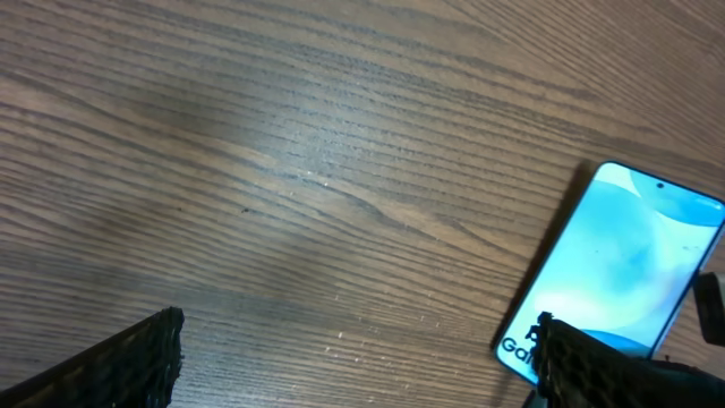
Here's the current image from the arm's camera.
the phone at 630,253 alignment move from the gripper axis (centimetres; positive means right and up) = [17.6, -6.2]
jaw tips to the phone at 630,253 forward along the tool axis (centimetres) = 13.1
